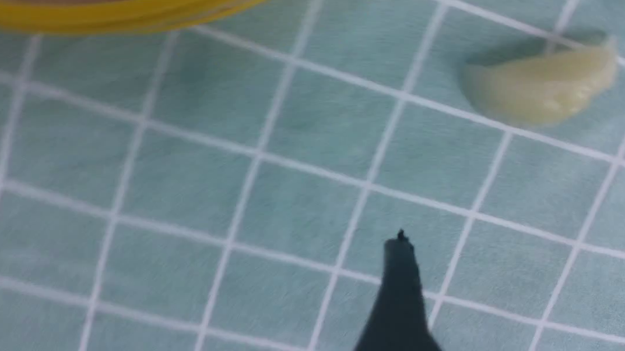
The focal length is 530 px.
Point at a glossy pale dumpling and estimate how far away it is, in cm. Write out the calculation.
Location: (532, 91)
Opposite edges: (537, 56), (550, 124)
Apparent size = √((550 - 537)² + (124 - 56)²) = 69 px
Physical size ≈ 2.7 cm
Distance = focal length × physical size / apparent size = 530 × 2.7 / 69 = 20.7 cm
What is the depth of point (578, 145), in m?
0.220
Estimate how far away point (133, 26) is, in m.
0.146
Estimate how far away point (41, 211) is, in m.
0.216
